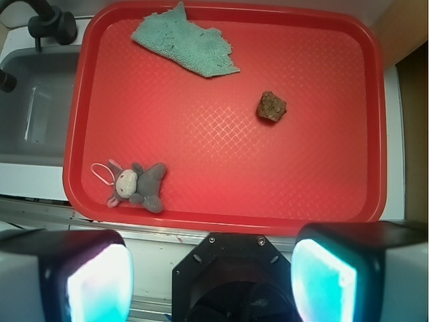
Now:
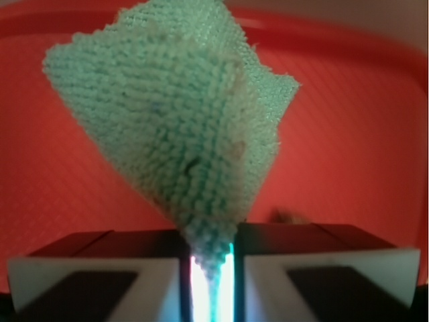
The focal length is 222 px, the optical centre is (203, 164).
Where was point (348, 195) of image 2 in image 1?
[305, 95]
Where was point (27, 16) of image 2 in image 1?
[136, 12]
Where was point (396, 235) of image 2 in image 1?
[348, 125]
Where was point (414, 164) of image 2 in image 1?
[354, 80]
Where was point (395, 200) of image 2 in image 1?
[342, 102]
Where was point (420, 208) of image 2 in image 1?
[366, 109]
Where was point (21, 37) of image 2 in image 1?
[133, 21]
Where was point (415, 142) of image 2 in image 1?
[352, 67]
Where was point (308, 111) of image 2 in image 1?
[274, 50]
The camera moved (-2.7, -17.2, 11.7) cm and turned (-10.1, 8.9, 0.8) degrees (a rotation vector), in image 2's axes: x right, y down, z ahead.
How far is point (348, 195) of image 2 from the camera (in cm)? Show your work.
Same point in image 1: (305, 95)
Lens distortion: too large to triangulate
Estimated depth ≈ 17.4 cm
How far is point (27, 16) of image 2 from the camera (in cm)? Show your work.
Same point in image 1: (136, 12)
Lens distortion: too large to triangulate
Estimated depth ≈ 13.1 cm
